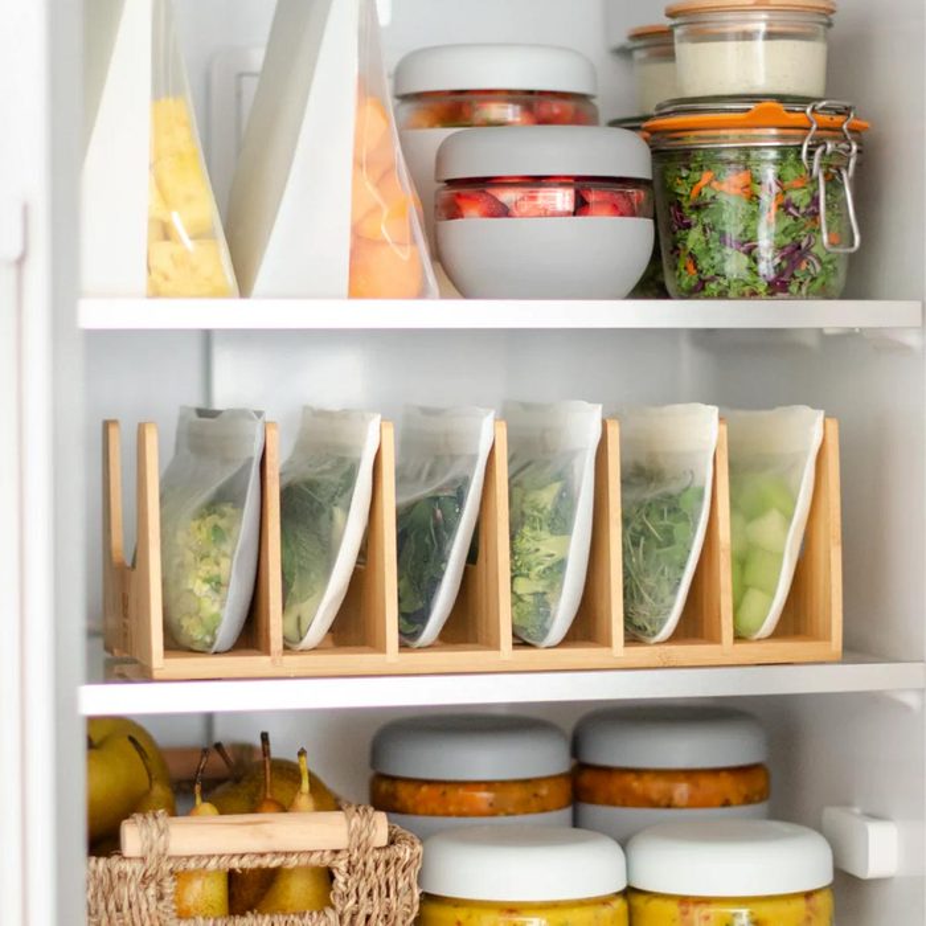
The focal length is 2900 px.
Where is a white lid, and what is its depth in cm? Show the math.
Location: (543, 152)
Edge pixels: (437, 155), (648, 152)
Size in the image = √((648 − 437)² + (155 − 152)²) = 211 px
True size ≈ 13.5 cm
Distance from the camera = focal length × true size / size in the image = 2900 × 13.5 / 211 = 185.5 cm
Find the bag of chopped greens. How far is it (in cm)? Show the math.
Location: (210, 527)
Edge pixels: (203, 651), (218, 413)
Size in the image = √((218 − 203)² + (651 − 413)²) = 238 px
True size ≈ 15.0 cm
Distance from the camera = focal length × true size / size in the image = 2900 × 15.0 / 238 = 182.8 cm
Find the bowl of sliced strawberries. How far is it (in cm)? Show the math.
Location: (544, 213)
Edge pixels: (435, 210), (650, 213)
Size in the image = √((650 − 435)² + (213 − 210)²) = 215 px
True size ≈ 13.7 cm
Distance from the camera = focal length × true size / size in the image = 2900 × 13.7 / 215 = 184.8 cm
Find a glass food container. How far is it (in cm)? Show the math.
Location: (756, 196)
Edge pixels: (655, 175), (856, 220)
Size in the image = √((856 − 655)² + (220 − 175)²) = 206 px
True size ≈ 13.3 cm
Distance from the camera = focal length × true size / size in the image = 2900 × 13.3 / 206 = 187.2 cm
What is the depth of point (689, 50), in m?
1.897
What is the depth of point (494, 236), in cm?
184.8
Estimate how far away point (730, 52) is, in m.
1.877
